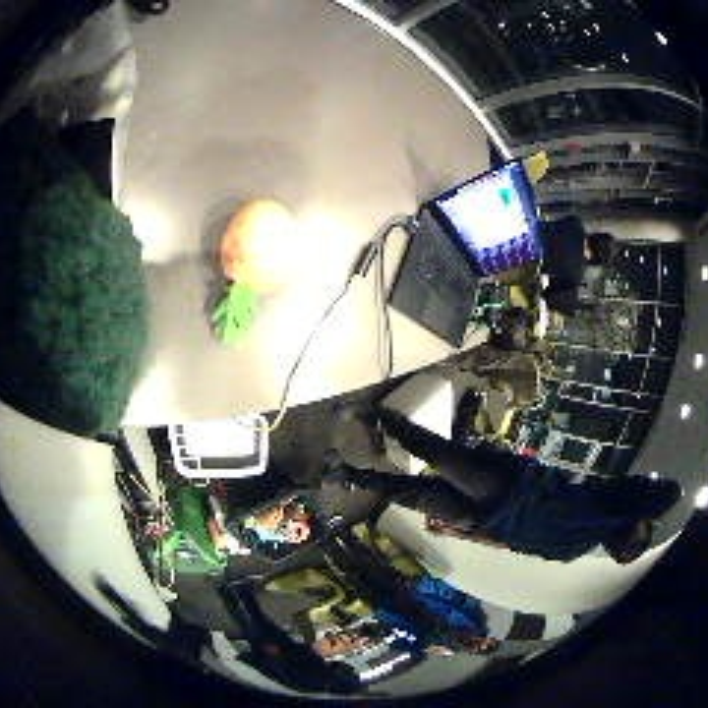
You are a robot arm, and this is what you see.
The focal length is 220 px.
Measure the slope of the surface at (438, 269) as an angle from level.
1°

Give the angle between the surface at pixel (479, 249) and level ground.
71°

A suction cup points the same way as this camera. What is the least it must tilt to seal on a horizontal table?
41°

